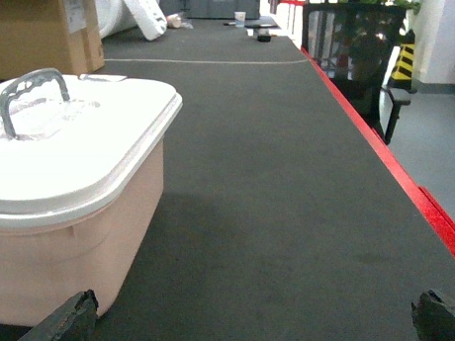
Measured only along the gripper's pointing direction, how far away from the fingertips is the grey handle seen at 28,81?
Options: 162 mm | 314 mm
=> 314 mm
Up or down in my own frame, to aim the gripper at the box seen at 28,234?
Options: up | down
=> down
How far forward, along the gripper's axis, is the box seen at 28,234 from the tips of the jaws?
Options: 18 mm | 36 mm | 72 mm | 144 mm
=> 144 mm
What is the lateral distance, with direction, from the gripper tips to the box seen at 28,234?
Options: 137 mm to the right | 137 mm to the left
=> 137 mm to the left
